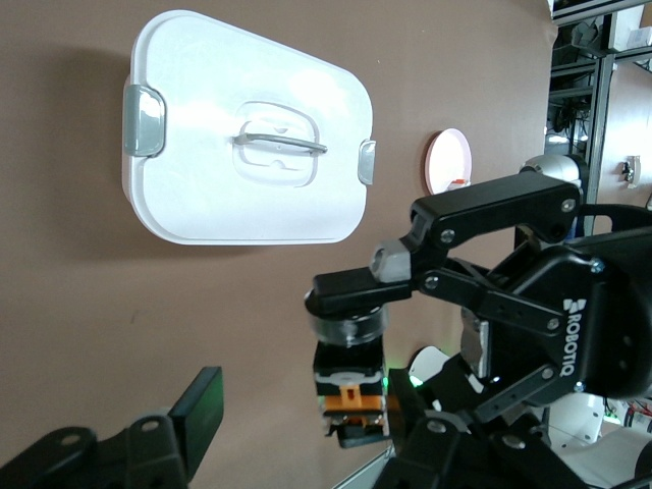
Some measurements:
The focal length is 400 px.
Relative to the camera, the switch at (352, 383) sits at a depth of seven inches.
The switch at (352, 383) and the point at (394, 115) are thirty inches apart.
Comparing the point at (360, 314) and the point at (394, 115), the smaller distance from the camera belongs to the point at (360, 314).
